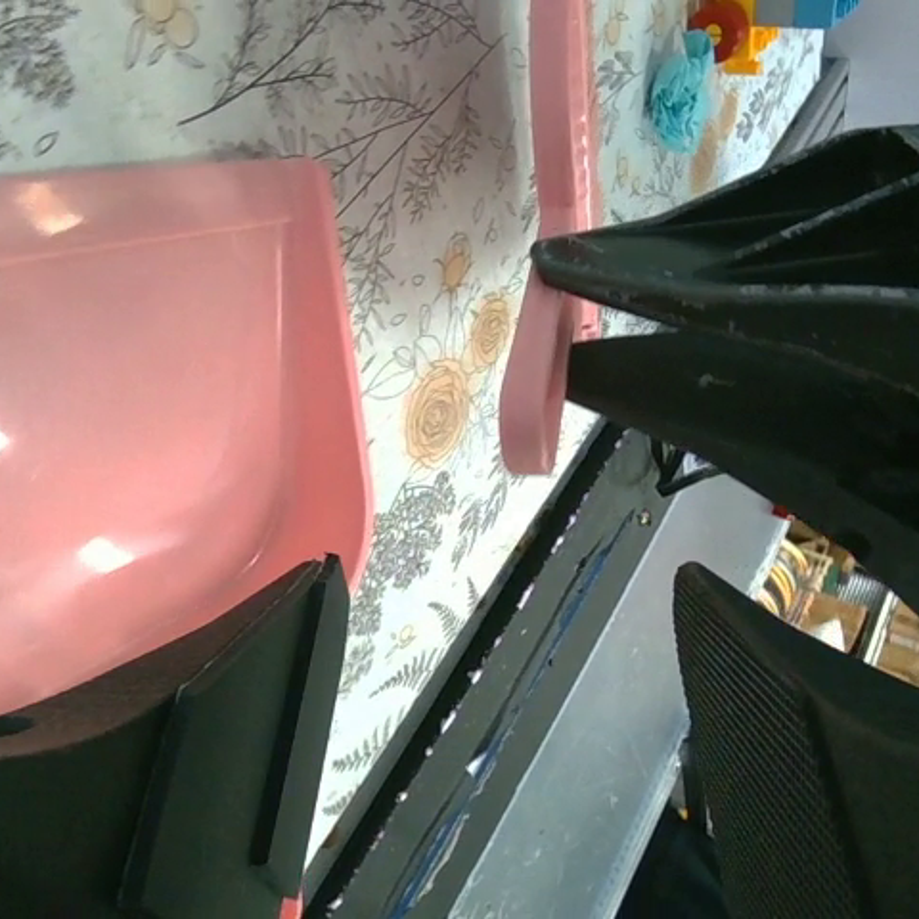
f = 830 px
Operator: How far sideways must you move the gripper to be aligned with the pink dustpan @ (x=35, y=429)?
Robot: 4.0 inches to the left, roughly.
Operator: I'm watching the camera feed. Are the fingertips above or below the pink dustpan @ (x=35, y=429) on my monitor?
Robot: In the image, the fingertips are below the pink dustpan @ (x=35, y=429).
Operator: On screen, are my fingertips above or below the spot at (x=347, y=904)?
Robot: In the shot, the fingertips are above the spot at (x=347, y=904).
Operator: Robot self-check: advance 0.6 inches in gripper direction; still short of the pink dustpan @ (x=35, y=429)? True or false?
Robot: true
